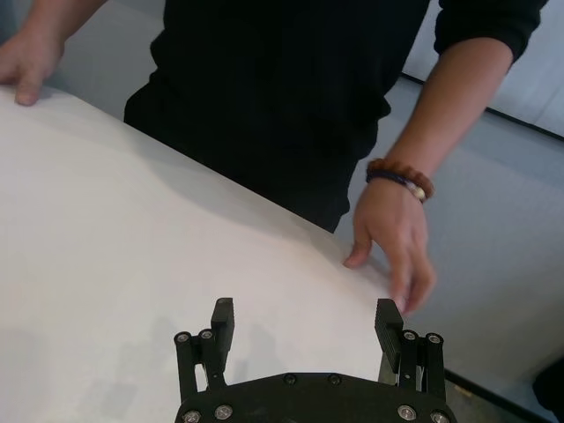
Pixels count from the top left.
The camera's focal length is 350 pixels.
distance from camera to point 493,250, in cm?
Approximately 121.0 centimetres.
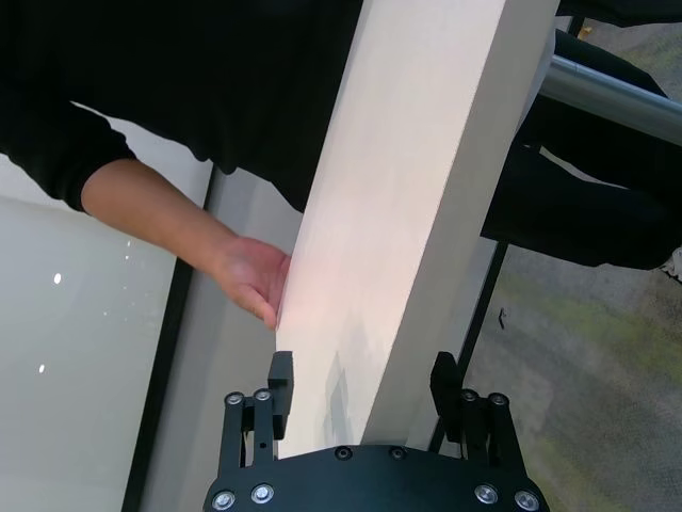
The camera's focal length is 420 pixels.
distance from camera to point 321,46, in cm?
Approximately 49.6 centimetres.
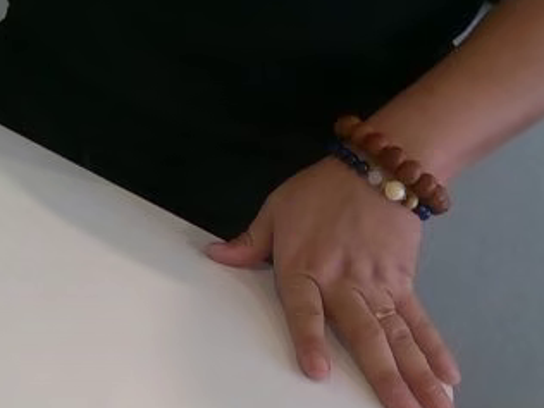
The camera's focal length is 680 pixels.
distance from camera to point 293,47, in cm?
Approximately 47.5 centimetres.
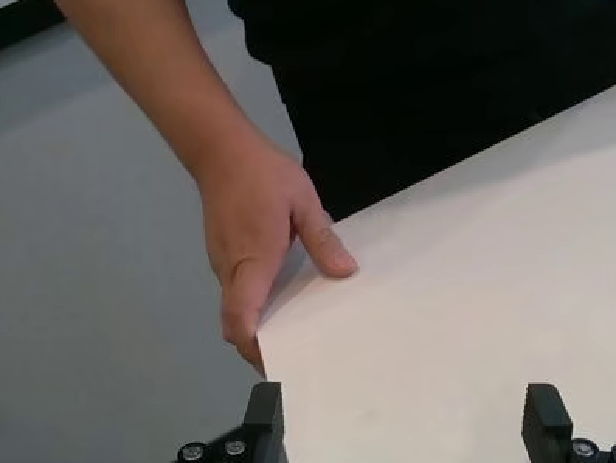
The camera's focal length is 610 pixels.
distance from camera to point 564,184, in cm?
Approximately 36.6 centimetres.
